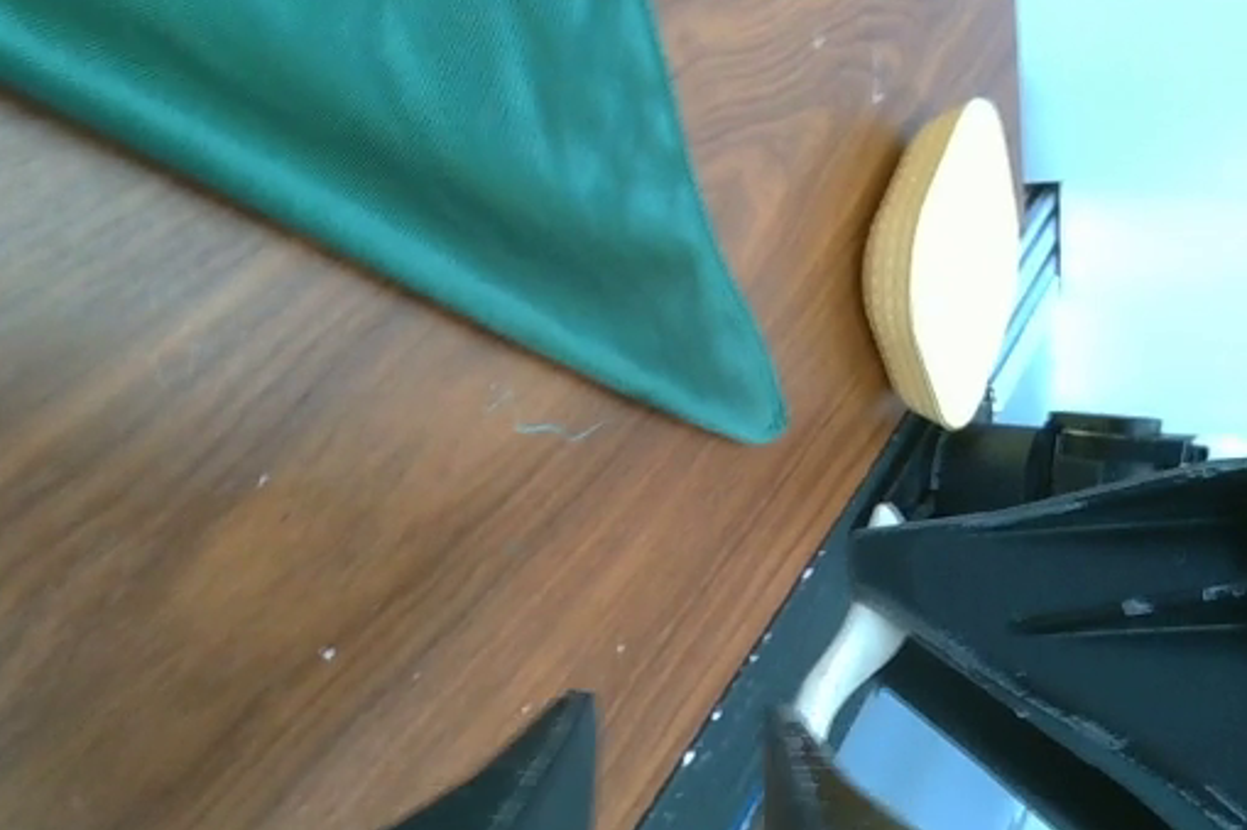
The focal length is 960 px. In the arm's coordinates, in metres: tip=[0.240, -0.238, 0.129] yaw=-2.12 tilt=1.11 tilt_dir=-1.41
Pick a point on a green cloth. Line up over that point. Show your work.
Green cloth: at (464, 123)
Spot straight below the gripper: (237, 603)
Gap right in the image ≈ 0.068 m
Gap up in the image ≈ 0.112 m
Image right, in the arm's axes = (cos(yaw), sin(yaw)) = (cos(-2.12), sin(-2.12)) = (-0.522, -0.853)
Image up, in the arm's axes = (-sin(yaw), cos(yaw)) = (0.853, -0.522)
Move = gap right × image right + gap up × image up = 0.068 × (-0.522, -0.853) + 0.112 × (0.853, -0.522) = (0.060, -0.116) m
Goal = tip + move = (0.240, -0.238) + (0.060, -0.116) = (0.300, -0.354) m
Distance to move = √(0.060² + (-0.116)²) = 0.131 m
Lined up already (within 0.02 m)? 0.131 ≥ 0.02, so no
